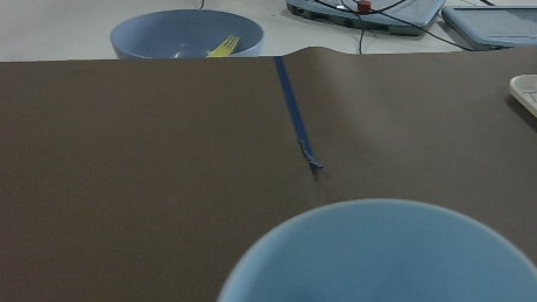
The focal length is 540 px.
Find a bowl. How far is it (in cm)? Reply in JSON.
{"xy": [172, 33], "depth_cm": 77.6}
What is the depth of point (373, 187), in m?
0.432
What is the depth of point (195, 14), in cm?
79.4
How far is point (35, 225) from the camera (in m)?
0.368
